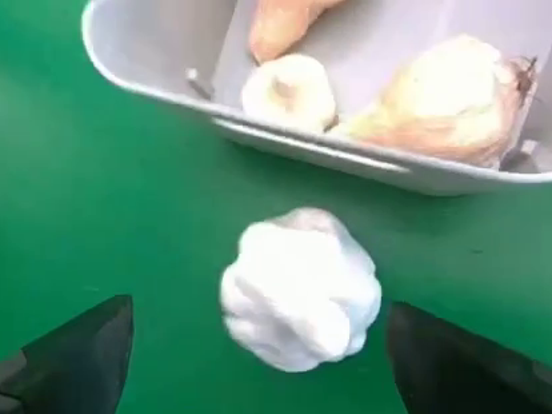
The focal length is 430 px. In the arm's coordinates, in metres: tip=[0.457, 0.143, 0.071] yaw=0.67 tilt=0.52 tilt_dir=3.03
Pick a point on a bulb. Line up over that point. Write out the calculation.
Bulb: at (302, 290)
Where the gripper would land: (290, 300)
Gap right in the picture ~ 0.003 m
Gap up in the picture ~ 0.004 m
Picture right, in the arm's axes = (cos(yaw), sin(yaw)) = (cos(0.67), sin(0.67)) = (0.784, 0.621)
Picture up, in the arm's axes = (-sin(yaw), cos(yaw)) = (-0.621, 0.784)
Move = gap right * picture right + gap up * picture up = 0.003 * (0.784, 0.621) + 0.004 * (-0.621, 0.784) = (0.000, 0.005) m
Goal = tip + move = (0.457, 0.143) + (0.000, 0.005) = (0.457, 0.148) m
Distance to move = sqrt(0.000**2 + 0.005**2) = 0.005 m
Lined up already (within 0.02 m)? 0.005 < 0.02, so yes
